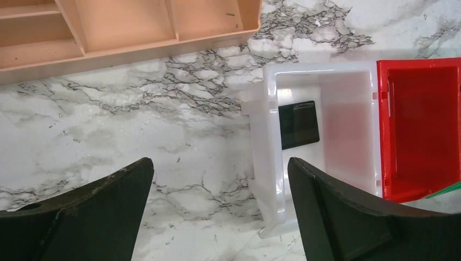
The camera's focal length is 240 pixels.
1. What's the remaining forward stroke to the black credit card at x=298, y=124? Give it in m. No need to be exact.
0.12 m
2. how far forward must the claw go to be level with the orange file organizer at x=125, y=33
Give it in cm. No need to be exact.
15 cm
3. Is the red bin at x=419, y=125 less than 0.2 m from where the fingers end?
no
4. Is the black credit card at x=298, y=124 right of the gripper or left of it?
right
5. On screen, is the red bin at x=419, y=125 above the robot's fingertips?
yes
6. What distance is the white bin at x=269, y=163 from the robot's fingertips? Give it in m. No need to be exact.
0.08 m
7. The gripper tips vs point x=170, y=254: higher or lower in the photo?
higher
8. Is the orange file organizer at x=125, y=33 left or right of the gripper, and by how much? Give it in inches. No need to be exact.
left: 4 in
